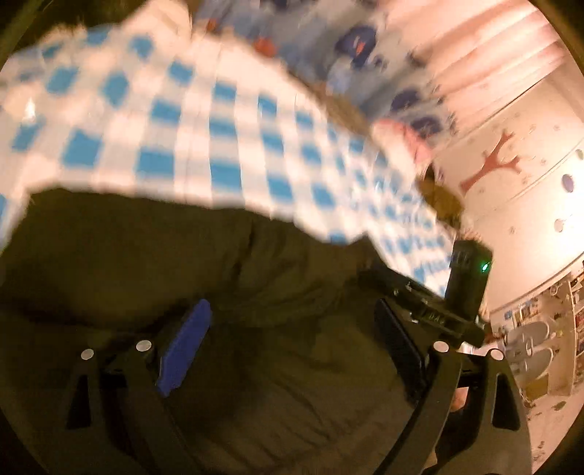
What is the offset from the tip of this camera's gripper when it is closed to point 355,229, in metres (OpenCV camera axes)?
(0.146, -0.055, 0.366)

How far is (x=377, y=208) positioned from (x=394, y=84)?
0.671 m

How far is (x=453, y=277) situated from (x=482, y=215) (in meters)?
1.580

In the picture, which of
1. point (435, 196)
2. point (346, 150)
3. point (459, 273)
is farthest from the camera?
point (435, 196)

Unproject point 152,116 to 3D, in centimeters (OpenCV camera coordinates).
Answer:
(-21.6, -19.1, 26.5)

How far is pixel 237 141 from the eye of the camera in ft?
1.231

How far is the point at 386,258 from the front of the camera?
53.1cm

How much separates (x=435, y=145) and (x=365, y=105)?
0.806 m

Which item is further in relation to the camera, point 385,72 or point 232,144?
point 385,72

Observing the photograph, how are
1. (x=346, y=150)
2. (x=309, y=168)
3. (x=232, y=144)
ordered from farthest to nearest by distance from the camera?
(x=346, y=150), (x=309, y=168), (x=232, y=144)

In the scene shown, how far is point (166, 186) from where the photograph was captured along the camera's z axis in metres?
0.254

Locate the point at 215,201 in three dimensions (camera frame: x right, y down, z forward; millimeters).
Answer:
(-104, -52, 299)

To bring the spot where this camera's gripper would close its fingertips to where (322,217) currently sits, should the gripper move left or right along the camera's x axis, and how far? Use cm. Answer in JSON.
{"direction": "right", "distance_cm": 6.2}

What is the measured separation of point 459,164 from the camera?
1.323 m

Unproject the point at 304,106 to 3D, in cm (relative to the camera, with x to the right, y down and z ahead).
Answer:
(3.6, -36.6, 54.9)

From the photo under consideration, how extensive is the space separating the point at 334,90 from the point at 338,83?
4.1 cm

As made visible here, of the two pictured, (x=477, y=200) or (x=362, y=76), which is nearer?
(x=362, y=76)

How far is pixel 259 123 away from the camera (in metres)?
0.432

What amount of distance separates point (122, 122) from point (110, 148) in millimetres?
53

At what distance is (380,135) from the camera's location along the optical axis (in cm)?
103.9

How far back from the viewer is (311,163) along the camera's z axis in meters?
0.495

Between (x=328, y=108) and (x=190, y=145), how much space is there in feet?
1.657

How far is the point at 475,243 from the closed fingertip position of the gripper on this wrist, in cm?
20.6

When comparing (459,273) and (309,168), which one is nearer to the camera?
(459,273)

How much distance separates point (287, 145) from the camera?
46.4cm

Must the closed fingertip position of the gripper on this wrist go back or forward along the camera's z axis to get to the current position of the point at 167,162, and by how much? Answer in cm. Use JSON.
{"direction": "forward", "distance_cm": 13.7}

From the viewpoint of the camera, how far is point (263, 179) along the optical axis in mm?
383
